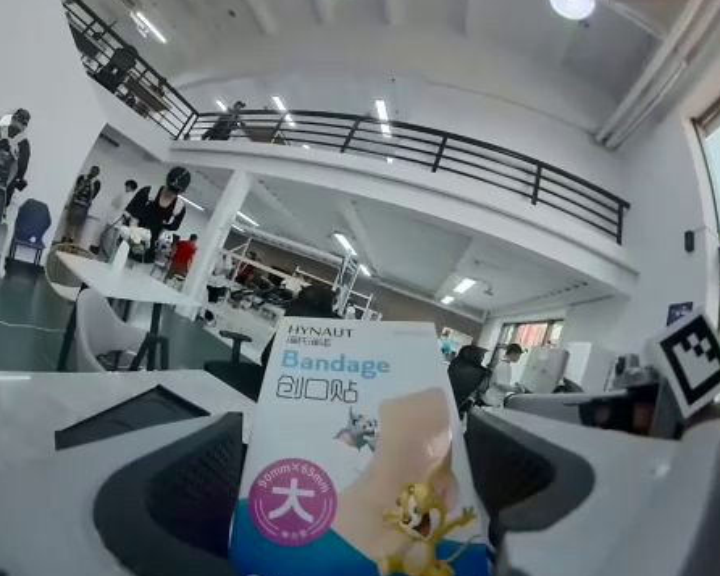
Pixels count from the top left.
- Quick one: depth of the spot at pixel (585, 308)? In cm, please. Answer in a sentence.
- The range from the camera to the spot at pixel (585, 308) is 299.8cm.
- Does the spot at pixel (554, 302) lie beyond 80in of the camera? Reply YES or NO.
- YES
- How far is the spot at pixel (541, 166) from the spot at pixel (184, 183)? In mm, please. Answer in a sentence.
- The Euclidean distance from the spot at pixel (541, 166) to the spot at pixel (184, 183) measures 3976mm.
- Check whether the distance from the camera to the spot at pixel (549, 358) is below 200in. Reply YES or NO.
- YES
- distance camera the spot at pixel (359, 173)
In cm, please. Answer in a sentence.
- From where the picture was taken, the spot at pixel (359, 173) is about 290.8cm away.
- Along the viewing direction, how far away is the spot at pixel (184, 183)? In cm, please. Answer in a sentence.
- In camera coordinates, the spot at pixel (184, 183) has a depth of 153.2cm.
